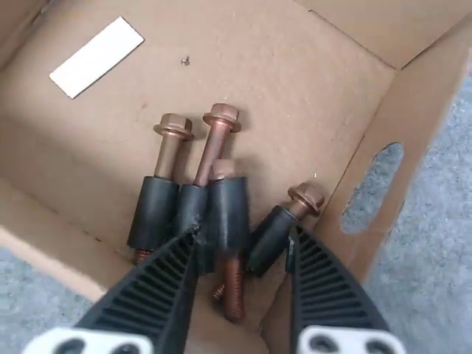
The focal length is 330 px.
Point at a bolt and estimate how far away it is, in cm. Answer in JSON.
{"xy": [174, 128], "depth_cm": 16.5}
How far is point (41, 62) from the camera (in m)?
0.174
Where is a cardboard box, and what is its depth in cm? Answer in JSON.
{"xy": [333, 81], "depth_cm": 20.1}
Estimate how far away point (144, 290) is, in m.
0.092
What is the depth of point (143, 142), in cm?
17.7
